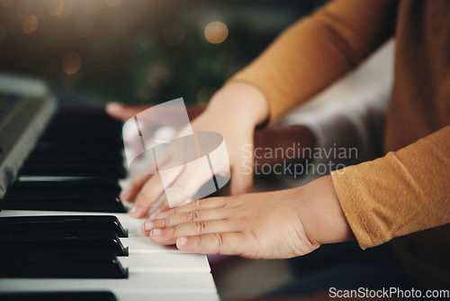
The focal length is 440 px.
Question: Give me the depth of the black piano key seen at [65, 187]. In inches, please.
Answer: 11.3 inches.

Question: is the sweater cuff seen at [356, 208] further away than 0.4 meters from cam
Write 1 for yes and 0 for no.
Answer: 0

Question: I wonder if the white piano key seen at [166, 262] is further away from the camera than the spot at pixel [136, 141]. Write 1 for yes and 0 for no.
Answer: 0

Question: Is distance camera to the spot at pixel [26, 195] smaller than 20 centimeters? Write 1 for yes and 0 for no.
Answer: 0

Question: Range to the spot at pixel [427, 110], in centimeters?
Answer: 31.5 centimeters.

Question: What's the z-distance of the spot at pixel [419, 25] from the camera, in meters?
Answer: 0.328 meters.

